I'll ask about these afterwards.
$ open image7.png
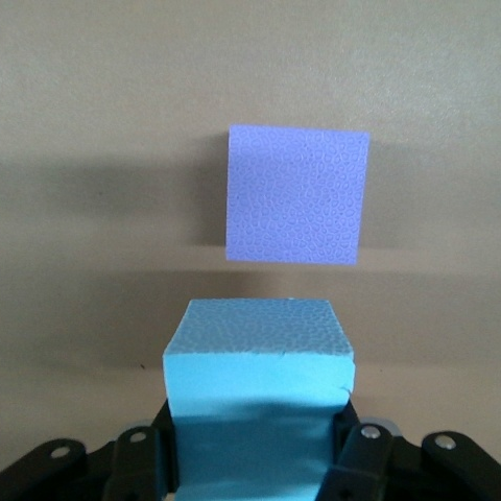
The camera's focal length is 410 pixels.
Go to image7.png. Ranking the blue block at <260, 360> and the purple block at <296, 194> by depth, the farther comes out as the purple block.
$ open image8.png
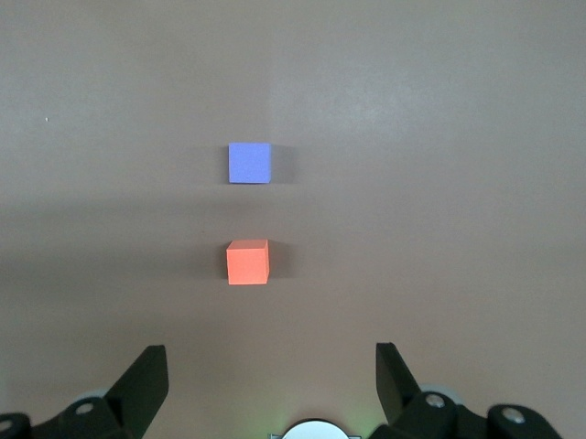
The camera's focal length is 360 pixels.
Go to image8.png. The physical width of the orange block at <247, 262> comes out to 7 cm.
